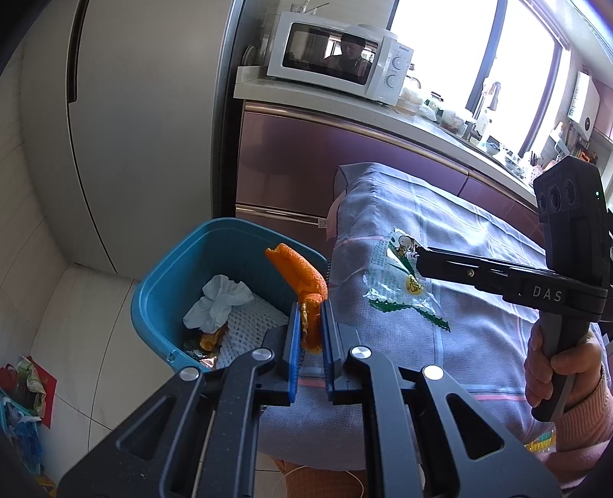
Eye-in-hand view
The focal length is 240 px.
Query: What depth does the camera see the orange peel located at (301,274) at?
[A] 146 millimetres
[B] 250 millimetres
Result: [A]
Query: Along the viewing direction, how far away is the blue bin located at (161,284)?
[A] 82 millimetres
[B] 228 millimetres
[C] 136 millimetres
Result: [B]
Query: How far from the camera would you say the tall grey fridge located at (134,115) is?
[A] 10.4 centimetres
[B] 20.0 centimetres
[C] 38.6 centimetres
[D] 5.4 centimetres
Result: [C]
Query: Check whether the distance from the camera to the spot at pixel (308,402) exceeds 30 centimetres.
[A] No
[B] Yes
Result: [A]
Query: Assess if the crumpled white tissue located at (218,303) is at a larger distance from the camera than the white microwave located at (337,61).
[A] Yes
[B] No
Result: [B]
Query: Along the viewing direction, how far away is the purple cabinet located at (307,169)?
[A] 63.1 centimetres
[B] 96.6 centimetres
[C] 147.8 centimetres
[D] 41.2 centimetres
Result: [A]
